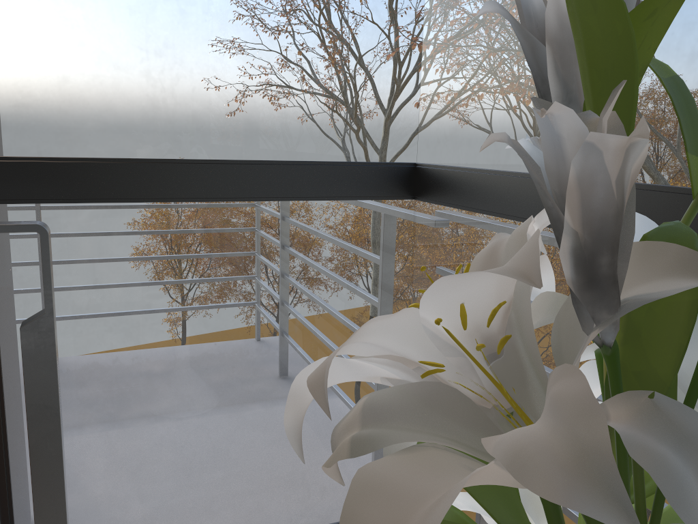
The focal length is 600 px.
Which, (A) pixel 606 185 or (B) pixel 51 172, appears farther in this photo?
(B) pixel 51 172

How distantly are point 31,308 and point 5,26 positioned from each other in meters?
1.49

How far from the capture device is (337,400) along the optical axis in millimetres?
7103

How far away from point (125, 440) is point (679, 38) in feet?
17.5

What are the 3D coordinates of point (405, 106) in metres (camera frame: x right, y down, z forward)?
(0.39, -1.04, 4.23)

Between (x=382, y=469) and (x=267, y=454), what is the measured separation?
6321 millimetres

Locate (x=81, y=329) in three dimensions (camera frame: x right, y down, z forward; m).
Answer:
(-1.48, 0.41, 3.35)

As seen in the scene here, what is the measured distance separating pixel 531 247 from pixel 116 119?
3.63 metres

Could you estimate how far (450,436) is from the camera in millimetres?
317

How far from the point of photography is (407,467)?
278mm

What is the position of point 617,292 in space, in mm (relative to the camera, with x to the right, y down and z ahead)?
(109, 15, 245)

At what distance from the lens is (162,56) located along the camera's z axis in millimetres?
3566

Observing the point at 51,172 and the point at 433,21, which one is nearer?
the point at 51,172

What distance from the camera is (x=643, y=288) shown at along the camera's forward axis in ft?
0.85

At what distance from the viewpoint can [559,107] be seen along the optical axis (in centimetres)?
20

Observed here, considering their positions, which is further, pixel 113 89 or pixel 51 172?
pixel 113 89

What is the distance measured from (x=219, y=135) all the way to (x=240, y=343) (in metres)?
4.11

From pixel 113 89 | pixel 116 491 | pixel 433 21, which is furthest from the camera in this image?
pixel 433 21

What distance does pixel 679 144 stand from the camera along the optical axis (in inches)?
460

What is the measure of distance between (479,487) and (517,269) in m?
0.18

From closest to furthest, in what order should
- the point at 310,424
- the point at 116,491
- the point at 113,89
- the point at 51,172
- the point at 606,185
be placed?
the point at 606,185, the point at 51,172, the point at 113,89, the point at 116,491, the point at 310,424

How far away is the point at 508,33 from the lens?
41.1 ft

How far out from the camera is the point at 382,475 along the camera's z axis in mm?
271
